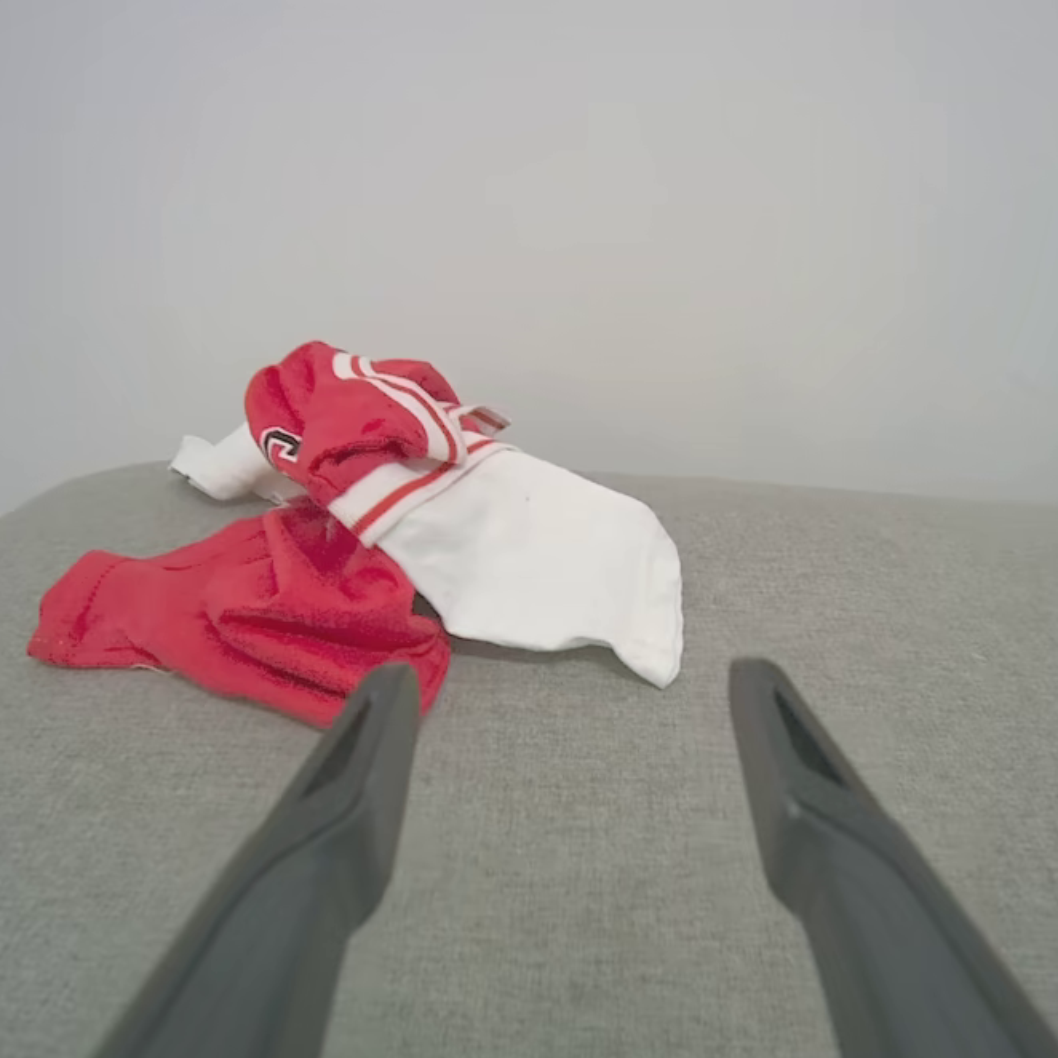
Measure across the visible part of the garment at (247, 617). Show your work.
Actual span ≈ 6.9 cm
Opposite edges: (229, 695), (272, 511)
Span in the image = √((272 − 229)² + (695 − 511)²) = 189 px
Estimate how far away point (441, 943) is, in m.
0.195
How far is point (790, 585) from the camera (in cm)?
32.9
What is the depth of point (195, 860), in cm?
21.4
